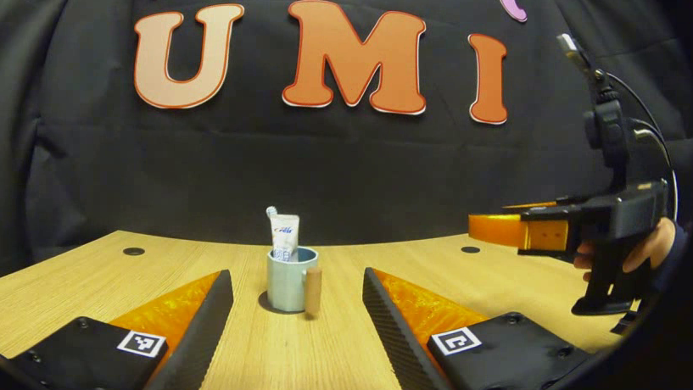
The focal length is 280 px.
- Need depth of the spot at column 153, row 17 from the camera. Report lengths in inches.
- 16.8 inches
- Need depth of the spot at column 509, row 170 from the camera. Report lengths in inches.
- 30.0 inches
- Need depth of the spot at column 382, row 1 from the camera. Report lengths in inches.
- 21.7 inches
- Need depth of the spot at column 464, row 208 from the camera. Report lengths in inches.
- 30.4 inches
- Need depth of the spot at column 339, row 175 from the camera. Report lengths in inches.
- 26.1 inches
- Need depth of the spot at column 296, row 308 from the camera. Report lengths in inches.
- 14.8 inches
